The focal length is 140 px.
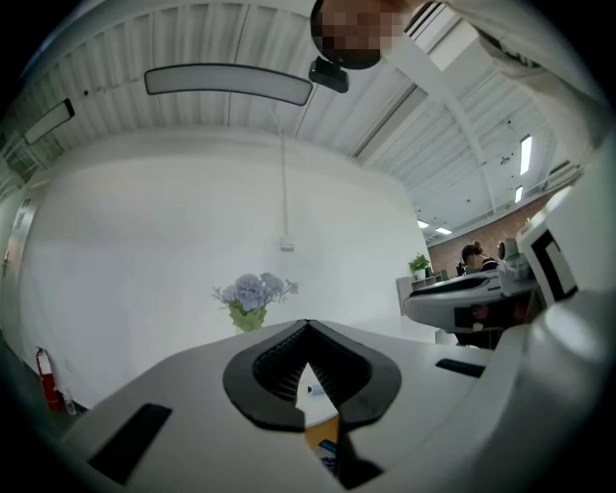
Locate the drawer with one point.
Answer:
(321, 436)

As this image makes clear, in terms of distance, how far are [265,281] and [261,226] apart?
68.2cm

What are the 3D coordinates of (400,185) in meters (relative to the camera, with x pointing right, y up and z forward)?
(1.494, 1.004, 2.004)

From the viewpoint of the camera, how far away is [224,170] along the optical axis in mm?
929

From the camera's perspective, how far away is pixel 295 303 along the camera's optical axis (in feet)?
2.80

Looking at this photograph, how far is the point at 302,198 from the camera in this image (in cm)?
111.4

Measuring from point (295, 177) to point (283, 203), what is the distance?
12.12 inches

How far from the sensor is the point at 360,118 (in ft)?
3.83

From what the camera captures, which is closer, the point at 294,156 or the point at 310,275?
the point at 310,275

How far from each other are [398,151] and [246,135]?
1.80 m

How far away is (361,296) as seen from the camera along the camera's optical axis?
3.454 feet

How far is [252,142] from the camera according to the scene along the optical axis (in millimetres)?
1108

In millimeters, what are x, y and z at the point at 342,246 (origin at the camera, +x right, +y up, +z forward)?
(267, 11, 1123)

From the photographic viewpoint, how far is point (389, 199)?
166.8 cm

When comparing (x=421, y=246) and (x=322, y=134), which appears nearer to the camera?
(x=322, y=134)

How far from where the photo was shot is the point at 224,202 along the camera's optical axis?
0.87 metres

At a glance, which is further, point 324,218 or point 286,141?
point 286,141

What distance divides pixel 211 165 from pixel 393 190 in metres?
2.15
